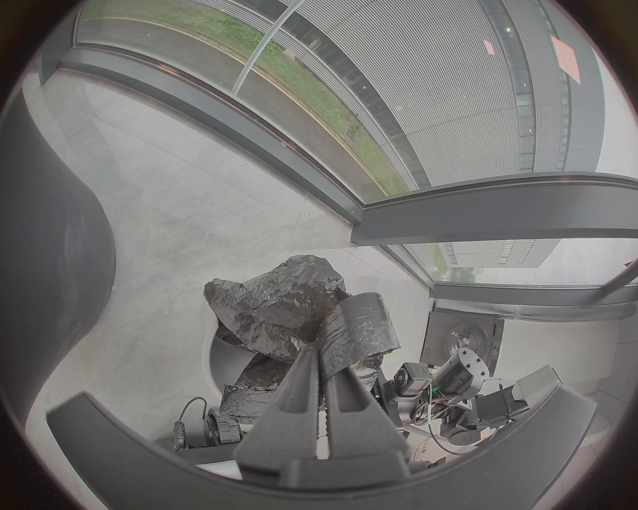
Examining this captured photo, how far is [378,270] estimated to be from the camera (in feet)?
2.88

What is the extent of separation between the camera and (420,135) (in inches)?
13.42

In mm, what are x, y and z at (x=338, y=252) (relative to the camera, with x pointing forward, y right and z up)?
(673, 75, 17)

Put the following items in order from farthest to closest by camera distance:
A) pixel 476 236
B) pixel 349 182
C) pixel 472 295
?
pixel 472 295
pixel 349 182
pixel 476 236

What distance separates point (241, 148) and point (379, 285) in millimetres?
861

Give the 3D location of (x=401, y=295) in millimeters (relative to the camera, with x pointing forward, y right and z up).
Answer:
(1113, 572, -270)

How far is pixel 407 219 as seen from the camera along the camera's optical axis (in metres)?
0.56

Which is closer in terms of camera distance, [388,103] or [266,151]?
[388,103]

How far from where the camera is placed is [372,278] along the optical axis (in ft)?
2.75

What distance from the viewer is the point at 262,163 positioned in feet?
1.50

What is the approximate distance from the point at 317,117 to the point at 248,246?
38.8 centimetres

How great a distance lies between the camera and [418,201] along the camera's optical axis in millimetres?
545

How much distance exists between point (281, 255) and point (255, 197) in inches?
7.24

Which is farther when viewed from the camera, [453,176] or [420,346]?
[420,346]

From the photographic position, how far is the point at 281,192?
19.87 inches

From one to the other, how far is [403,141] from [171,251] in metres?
0.63

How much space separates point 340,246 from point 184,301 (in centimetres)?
54.9

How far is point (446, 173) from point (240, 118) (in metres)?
0.61

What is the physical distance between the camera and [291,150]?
1.531 ft

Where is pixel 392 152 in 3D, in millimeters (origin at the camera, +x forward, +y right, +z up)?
(423, 210, 295)

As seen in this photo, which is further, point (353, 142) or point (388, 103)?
point (353, 142)

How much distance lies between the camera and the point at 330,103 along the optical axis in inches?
12.78

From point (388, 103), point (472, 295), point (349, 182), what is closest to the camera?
point (388, 103)
